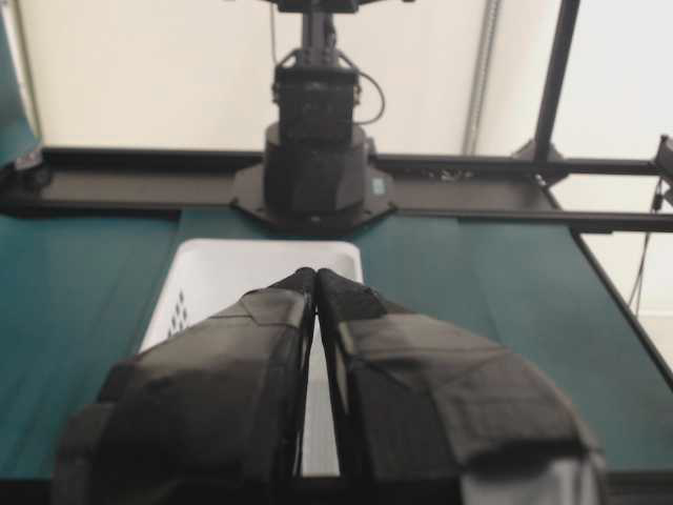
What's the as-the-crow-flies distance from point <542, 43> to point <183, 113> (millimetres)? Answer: 625mm
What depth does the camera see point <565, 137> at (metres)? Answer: 1.233m
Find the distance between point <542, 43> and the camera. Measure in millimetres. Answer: 1102mm
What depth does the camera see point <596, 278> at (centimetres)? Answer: 66.0cm
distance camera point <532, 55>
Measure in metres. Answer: 1.113m
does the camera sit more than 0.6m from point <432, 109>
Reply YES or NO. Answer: YES
